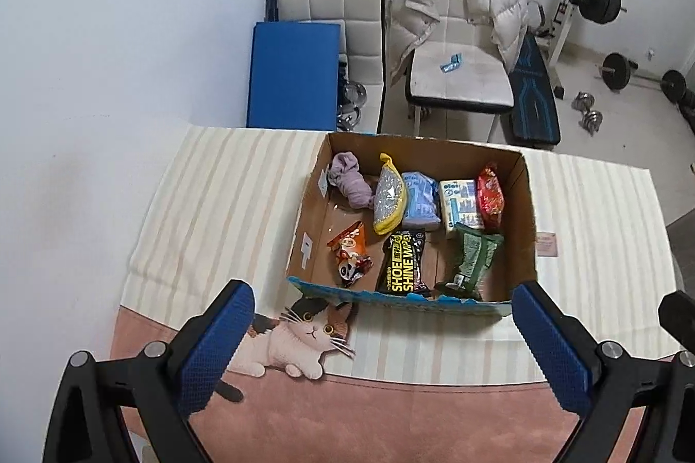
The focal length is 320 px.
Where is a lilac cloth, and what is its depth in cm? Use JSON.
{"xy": [343, 172], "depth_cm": 51.5}
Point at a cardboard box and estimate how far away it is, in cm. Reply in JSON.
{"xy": [326, 214], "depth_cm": 53.9}
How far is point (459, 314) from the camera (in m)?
0.451
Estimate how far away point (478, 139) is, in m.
1.547
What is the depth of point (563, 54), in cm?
198.0
